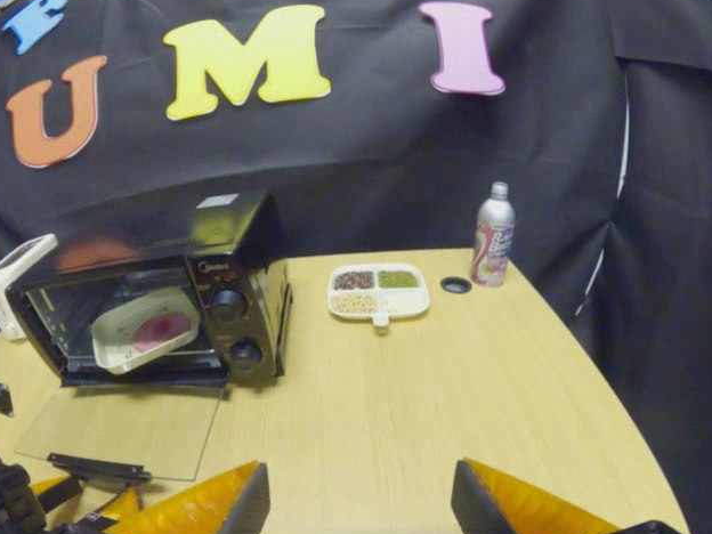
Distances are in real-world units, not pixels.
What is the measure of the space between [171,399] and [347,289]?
0.34 meters

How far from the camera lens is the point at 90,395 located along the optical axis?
1.293 feet

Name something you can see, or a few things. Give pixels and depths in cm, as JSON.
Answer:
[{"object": "bottle", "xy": [494, 235], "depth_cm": 58.5}, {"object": "divided snack dish", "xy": [378, 290], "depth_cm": 59.0}]

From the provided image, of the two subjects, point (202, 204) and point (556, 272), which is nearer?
point (202, 204)

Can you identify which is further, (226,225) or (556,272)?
(556,272)

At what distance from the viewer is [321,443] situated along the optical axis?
33.1 centimetres

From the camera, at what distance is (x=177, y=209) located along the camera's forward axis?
49.9cm

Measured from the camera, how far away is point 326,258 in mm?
758

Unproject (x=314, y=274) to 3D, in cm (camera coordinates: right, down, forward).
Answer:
(-7.9, 1.5, 69.1)

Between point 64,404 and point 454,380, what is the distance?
1.833ft

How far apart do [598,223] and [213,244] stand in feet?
3.08

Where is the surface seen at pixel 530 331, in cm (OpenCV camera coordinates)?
(26.0, 10.0, 49.4)

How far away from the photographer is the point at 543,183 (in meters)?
0.79

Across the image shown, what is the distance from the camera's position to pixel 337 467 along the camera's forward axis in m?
0.30

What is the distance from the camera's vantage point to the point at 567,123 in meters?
0.72

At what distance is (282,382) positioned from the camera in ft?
1.38

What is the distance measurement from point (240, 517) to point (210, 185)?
0.78 meters

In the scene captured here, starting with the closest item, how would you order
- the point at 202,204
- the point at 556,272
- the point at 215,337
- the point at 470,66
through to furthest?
the point at 215,337, the point at 202,204, the point at 470,66, the point at 556,272
